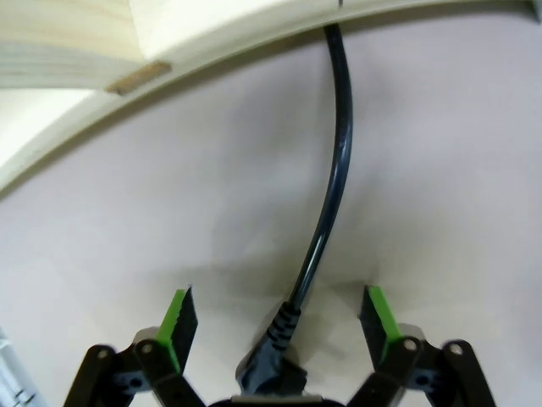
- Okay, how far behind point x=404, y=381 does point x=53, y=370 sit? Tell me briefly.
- Just about 177 mm.
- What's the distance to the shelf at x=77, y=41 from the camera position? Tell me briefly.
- Looks like 49 mm.
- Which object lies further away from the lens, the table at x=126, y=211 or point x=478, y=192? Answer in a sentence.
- It's the table at x=126, y=211.
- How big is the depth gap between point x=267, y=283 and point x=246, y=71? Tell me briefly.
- Something like 26 mm.
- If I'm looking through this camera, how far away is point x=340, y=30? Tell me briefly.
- About 115 mm.
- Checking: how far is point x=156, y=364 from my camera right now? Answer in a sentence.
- It's about 86 mm away.
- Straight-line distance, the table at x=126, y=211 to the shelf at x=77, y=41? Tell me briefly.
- Approximately 130 mm.
